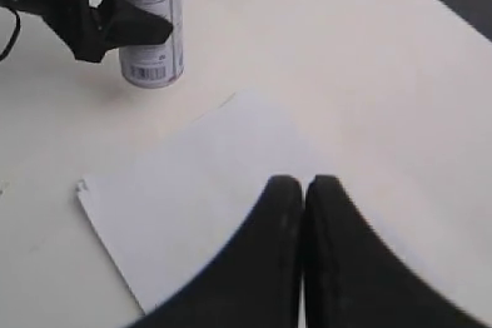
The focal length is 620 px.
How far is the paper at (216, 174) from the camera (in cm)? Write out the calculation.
Actual span ≈ 23.1 cm
Opposite edges: (108, 250), (291, 122)
Apparent span = √((291 - 108)² + (250 - 122)²) = 223 px
Depth = focal length × actual span / apparent span = 620 × 23.1 / 223 = 64.2 cm
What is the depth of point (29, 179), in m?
0.63
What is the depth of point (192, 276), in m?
0.57
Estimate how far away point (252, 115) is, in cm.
69.4
